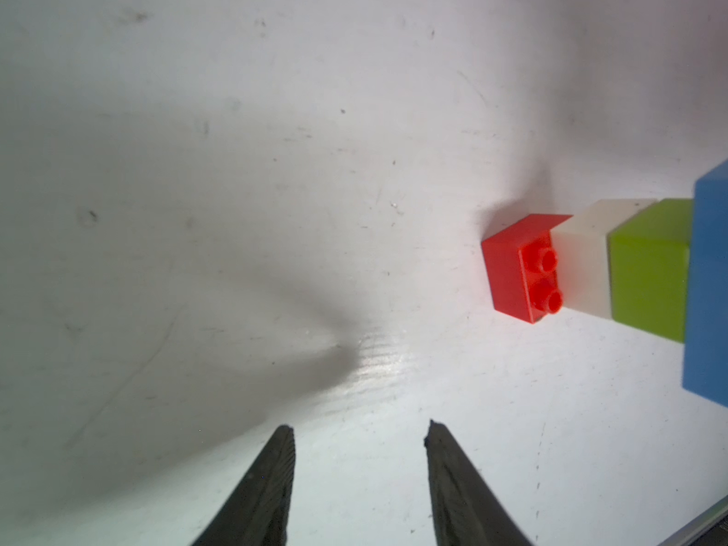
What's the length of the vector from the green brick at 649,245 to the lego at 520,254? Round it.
Roughly 3 cm.
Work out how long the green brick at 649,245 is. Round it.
Approximately 4 cm.
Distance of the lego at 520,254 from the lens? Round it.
The lego at 520,254 sits about 11 cm away.
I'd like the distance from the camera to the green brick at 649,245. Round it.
About 9 cm from the camera.
